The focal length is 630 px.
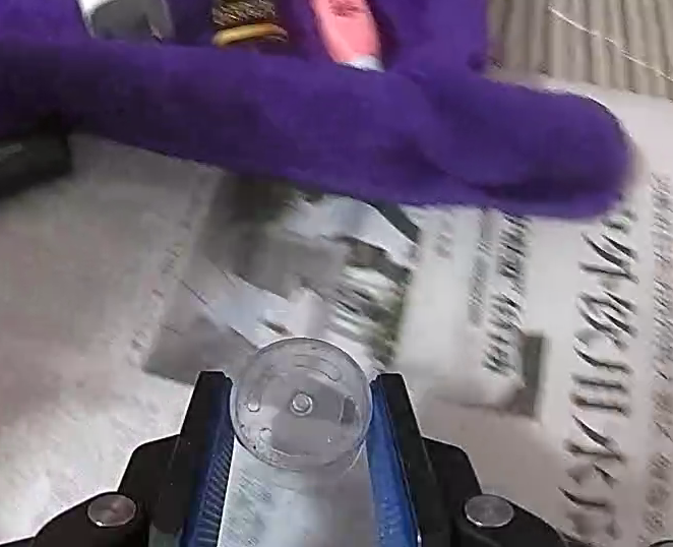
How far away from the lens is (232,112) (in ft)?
0.52

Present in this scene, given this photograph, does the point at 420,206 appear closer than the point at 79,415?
No

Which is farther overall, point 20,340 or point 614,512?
point 20,340

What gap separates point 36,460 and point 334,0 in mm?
164

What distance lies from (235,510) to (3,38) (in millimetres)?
149

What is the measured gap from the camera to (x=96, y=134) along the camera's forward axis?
18.6cm

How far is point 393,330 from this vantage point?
0.15 meters

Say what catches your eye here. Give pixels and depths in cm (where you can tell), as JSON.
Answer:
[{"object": "clear round plastic cap", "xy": [301, 417]}, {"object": "towel", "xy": [187, 81], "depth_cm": 15.3}, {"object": "newspaper", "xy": [594, 356], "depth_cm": 14.8}]

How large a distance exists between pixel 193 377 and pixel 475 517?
0.09 metres

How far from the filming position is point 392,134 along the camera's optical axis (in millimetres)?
148

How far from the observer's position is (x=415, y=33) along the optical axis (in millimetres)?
197

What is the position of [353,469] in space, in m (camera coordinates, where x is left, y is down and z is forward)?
(-0.004, 0.044, 0.137)

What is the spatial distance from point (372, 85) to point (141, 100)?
6.6 cm

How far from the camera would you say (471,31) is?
15.5cm

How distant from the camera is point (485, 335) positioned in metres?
0.15

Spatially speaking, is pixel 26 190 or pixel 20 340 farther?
pixel 26 190

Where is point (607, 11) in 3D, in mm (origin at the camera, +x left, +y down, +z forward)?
(-109, -101, 216)

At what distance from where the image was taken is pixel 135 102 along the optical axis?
0.538 ft
